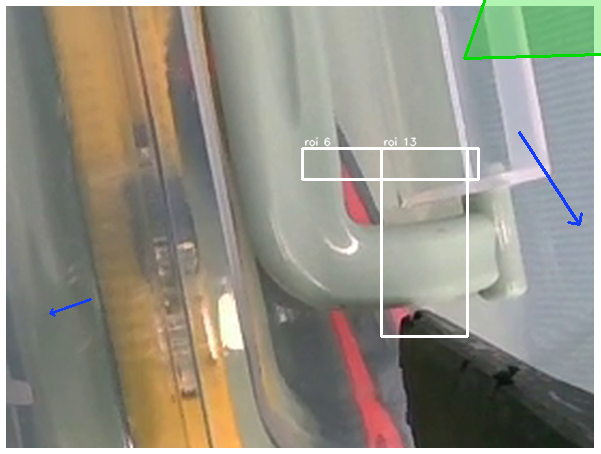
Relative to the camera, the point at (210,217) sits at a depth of 128 millimeters.
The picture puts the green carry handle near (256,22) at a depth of 133 millimeters.
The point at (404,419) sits 153 millimeters from the camera.
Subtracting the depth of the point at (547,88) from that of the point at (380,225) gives -48 millimeters.
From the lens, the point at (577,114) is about 201 millimeters away.
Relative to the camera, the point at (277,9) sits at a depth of 136 millimeters.
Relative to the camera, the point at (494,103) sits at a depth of 164 millimeters.
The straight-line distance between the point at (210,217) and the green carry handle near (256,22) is 32 millimeters.
